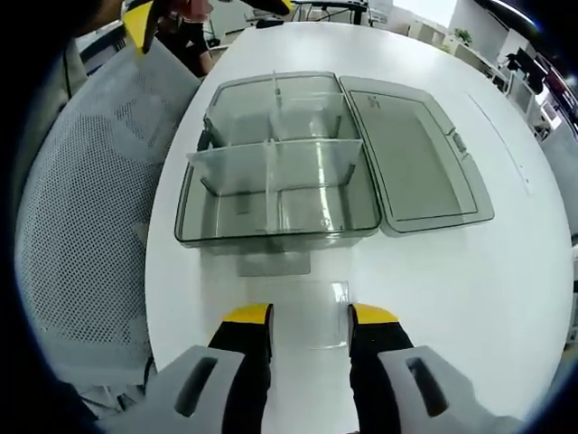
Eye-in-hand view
(1) What's the depth of the open box at (275,172) in this frame? [inches]
Solution: roughly 5.2 inches
(2) What's the depth of the spot at pixel (195,131) in this frame? [inches]
Solution: roughly 7.3 inches
(3) What's the depth of the spot at pixel (250,120) in this frame? [inches]
Solution: roughly 7.2 inches
